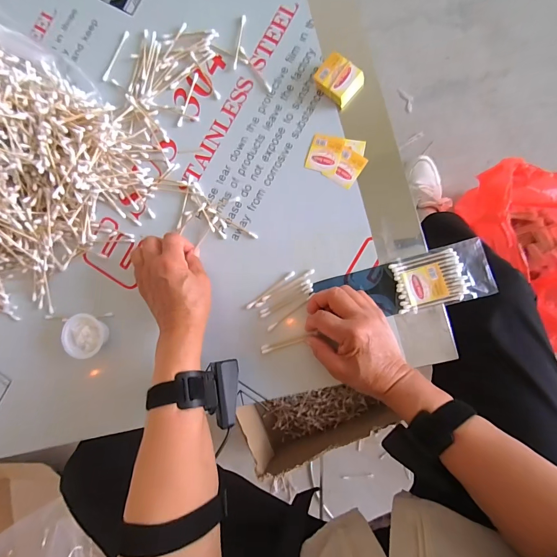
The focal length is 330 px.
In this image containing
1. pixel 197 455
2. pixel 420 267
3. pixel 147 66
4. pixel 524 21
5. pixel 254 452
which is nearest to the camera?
pixel 197 455

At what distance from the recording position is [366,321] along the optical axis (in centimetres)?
34.7

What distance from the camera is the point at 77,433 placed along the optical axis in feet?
1.666

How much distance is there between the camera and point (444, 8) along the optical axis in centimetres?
84.5

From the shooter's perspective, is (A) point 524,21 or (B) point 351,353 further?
(A) point 524,21

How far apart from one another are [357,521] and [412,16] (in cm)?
107.8

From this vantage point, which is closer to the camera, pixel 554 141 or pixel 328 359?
pixel 328 359

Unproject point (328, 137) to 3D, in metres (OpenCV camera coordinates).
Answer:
(0.062, -0.173, 0.413)

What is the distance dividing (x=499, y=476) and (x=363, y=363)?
0.443 ft

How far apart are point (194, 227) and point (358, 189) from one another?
211 mm

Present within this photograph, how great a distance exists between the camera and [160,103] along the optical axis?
441 millimetres

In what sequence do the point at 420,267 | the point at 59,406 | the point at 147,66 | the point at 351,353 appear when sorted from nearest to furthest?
the point at 351,353 → the point at 420,267 → the point at 147,66 → the point at 59,406

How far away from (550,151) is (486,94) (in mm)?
207

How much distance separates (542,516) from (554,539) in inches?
0.54

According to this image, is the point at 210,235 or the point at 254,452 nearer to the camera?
the point at 210,235

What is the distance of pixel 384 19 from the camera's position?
0.848 metres

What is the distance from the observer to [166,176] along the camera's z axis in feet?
1.431

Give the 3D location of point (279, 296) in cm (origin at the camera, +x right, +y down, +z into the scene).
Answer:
(0.1, 2.2, 41.1)

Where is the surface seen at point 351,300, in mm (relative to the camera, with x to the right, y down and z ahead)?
(79, 24, 360)

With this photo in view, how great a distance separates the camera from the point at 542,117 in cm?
80.2

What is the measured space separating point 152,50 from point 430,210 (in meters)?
0.588

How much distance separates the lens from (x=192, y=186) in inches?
17.05

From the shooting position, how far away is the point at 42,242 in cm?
43.3
